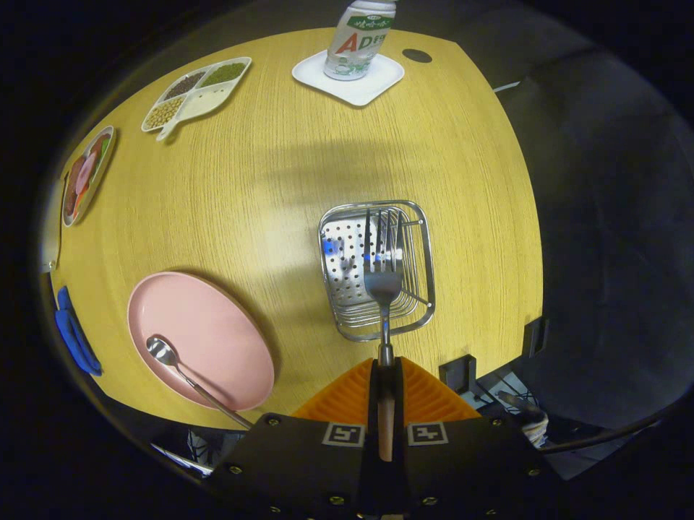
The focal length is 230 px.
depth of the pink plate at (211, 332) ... 22 centimetres.
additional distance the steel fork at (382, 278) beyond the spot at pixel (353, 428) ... 8 centimetres.
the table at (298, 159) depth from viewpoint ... 24 centimetres.
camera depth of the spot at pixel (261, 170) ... 23 centimetres.
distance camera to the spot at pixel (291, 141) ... 23 centimetres.
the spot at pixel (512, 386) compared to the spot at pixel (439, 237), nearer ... The spot at pixel (439, 237).
